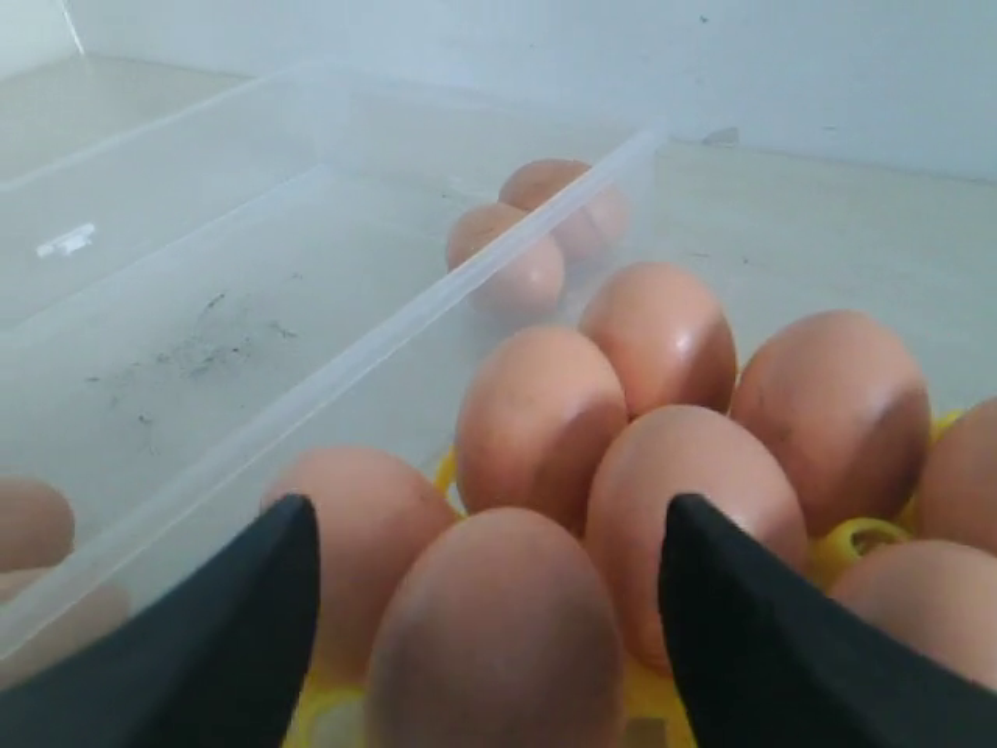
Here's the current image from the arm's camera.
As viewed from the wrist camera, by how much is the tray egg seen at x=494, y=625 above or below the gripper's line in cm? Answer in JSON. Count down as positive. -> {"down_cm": 0.5}
